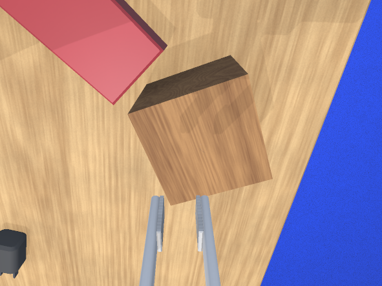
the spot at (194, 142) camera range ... 132 mm.
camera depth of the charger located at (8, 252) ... 221 mm.
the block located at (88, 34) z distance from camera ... 138 mm.
